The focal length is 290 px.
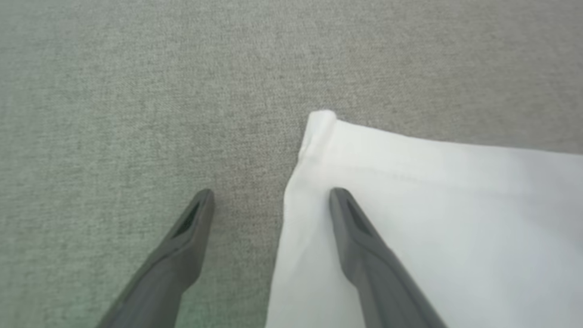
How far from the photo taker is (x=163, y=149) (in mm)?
101

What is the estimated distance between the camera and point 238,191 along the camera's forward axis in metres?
0.10

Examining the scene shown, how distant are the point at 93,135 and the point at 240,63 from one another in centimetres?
6.4

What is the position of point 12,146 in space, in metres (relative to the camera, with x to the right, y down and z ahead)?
(-0.103, -0.007, 0.097)

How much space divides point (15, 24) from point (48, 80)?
0.04m

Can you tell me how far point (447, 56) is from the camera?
0.14 metres

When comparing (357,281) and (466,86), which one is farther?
(466,86)

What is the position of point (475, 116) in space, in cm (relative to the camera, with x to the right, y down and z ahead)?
(7.3, -1.9, 12.1)

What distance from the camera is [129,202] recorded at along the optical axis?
9.3cm

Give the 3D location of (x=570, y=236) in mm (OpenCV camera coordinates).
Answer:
(102, 26, 106)

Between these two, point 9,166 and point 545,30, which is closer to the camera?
point 9,166

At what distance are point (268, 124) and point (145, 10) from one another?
0.09 m

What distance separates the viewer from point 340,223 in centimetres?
8.9

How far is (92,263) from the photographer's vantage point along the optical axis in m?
0.08

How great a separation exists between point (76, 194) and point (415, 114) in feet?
0.42

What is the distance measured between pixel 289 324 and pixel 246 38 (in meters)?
0.12

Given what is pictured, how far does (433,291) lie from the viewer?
0.09 metres

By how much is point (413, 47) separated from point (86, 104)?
0.14 m

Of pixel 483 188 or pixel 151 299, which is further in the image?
pixel 483 188

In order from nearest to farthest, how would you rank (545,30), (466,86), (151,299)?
(151,299) < (466,86) < (545,30)

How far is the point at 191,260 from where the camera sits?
0.08 metres

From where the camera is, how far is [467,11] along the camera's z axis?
15.2 centimetres

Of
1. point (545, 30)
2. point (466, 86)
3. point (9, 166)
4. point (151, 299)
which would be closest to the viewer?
point (151, 299)
